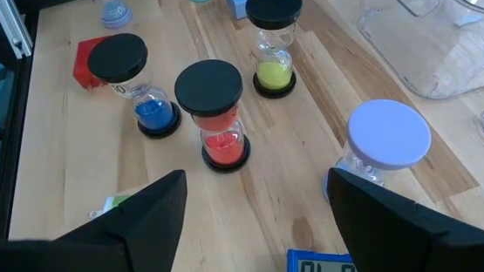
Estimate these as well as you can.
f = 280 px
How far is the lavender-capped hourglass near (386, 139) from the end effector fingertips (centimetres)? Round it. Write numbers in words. nine centimetres
